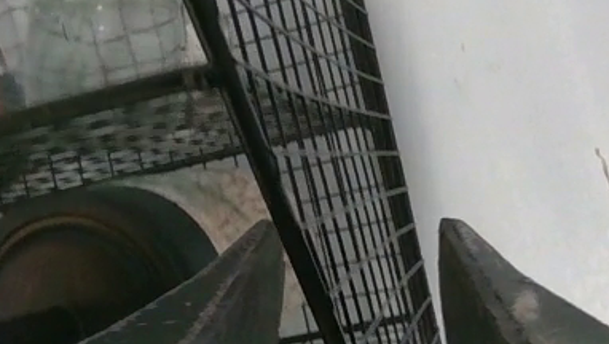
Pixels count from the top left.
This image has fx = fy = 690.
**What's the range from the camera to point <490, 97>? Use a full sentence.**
The photo places point <490, 97> at a depth of 0.275 metres.

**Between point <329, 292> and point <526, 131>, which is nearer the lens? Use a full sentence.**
Of point <526, 131> and point <329, 292>, the lower depth value goes to point <329, 292>.

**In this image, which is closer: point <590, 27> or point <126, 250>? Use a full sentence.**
Between point <590, 27> and point <126, 250>, the lens is nearest to point <126, 250>.

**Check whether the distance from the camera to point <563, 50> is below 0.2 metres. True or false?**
false

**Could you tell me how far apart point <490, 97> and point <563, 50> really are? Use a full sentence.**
Point <563, 50> lies at a distance from point <490, 97> of about 0.035 metres.

